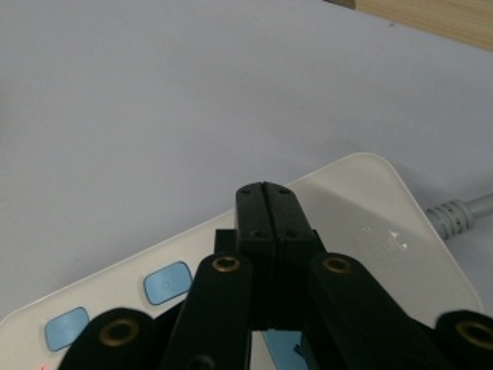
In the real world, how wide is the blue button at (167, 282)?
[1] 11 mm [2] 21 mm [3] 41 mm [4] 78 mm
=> 1
